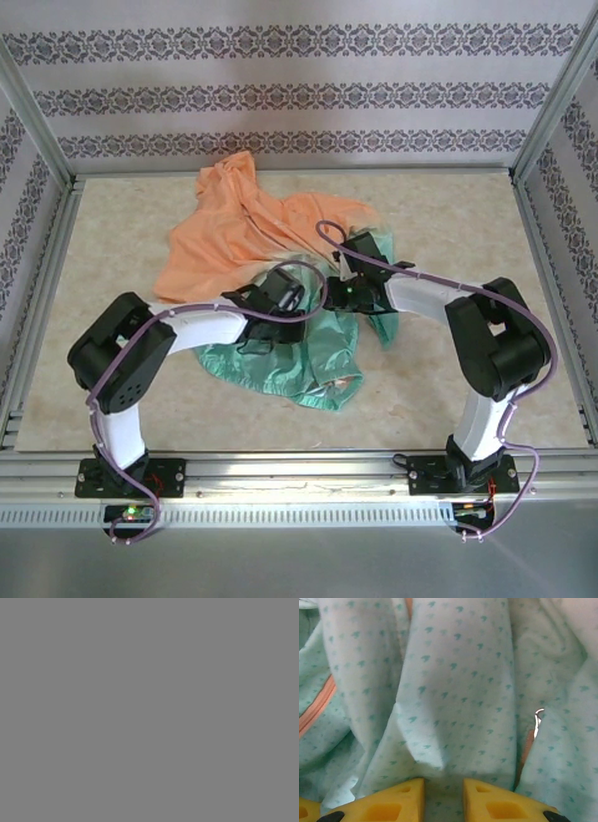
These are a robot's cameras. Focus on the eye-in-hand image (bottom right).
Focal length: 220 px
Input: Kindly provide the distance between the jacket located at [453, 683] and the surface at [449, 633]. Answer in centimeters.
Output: 1.9cm
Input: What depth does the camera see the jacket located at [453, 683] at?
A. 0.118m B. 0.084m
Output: B. 0.084m
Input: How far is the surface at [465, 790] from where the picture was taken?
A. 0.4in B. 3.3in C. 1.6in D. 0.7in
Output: B. 3.3in
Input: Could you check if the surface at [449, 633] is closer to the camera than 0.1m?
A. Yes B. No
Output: A. Yes
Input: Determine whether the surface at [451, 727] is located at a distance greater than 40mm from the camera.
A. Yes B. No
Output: A. Yes
